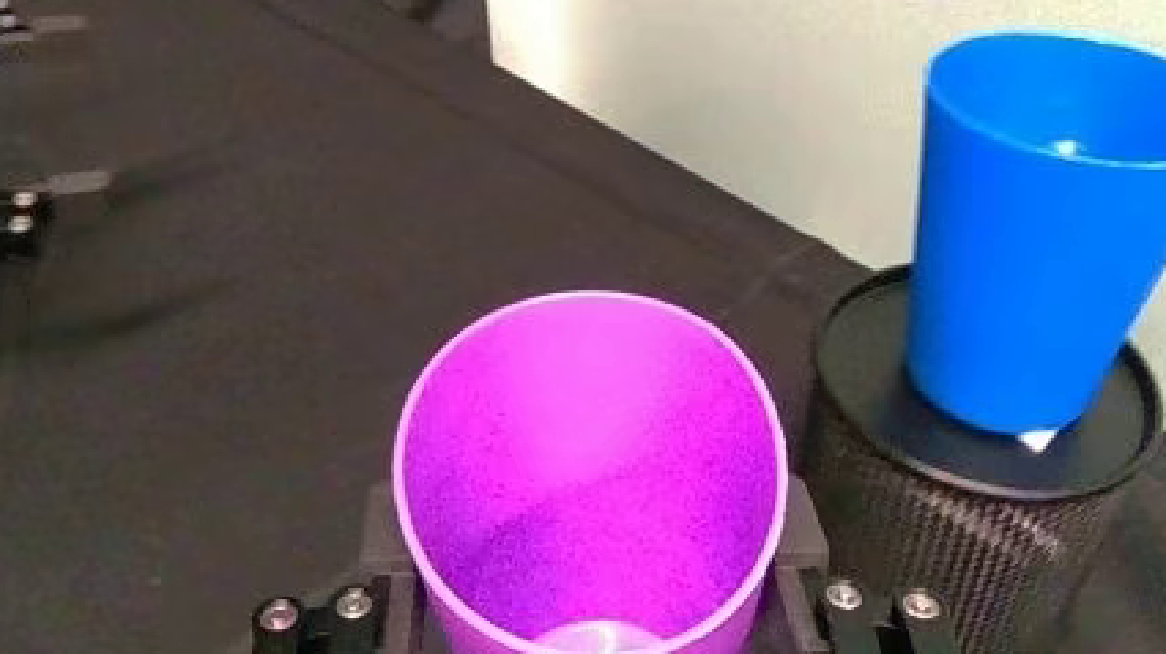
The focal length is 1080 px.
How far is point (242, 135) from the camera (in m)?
0.569
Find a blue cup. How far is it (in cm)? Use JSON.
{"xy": [1008, 294], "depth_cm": 23.3}
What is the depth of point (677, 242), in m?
0.483
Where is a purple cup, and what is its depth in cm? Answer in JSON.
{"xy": [587, 474], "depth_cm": 17.6}
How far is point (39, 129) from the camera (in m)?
0.578
